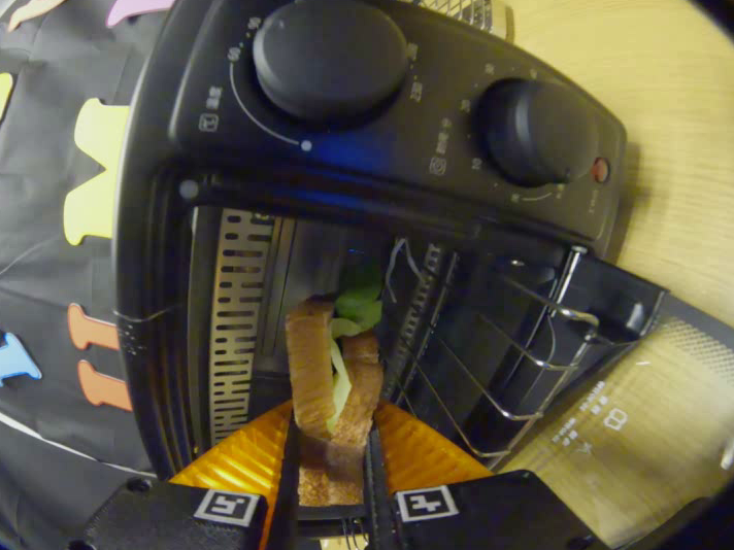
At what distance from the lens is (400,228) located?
0.09m

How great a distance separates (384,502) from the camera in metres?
0.07

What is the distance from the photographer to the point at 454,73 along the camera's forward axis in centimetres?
7.5

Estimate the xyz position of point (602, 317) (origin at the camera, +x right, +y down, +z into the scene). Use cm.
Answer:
(8.8, 1.8, 9.9)

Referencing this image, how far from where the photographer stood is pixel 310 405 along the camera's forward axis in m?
0.11

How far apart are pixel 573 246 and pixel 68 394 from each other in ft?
3.29

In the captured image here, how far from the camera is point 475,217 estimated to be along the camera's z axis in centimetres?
9.7

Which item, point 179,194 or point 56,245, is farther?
point 56,245

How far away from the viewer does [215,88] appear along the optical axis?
63 millimetres

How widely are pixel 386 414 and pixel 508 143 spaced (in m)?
0.12

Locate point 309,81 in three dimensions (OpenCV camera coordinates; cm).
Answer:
(-1.1, -4.8, 6.0)

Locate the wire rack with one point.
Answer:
(487, 356)

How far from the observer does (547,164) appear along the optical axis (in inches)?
3.08

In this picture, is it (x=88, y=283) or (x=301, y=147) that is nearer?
(x=301, y=147)

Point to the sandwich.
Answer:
(333, 377)

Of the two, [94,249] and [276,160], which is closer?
[276,160]

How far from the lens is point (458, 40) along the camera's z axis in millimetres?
71

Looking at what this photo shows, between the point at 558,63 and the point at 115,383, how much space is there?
914 millimetres

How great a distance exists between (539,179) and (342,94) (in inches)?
2.44
